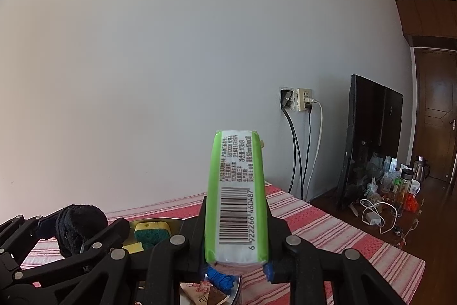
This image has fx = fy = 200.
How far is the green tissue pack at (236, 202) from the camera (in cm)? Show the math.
Actual size: about 2.6 cm
Endpoints: (206, 202), (266, 202)
Size in the image = 266 - 206 = 60 px
Distance = focal length * actual size / size in the image = 200 * 2.6 / 60 = 8.7 cm
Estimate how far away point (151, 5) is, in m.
0.388
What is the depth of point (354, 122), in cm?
61.0
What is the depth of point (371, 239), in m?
0.319
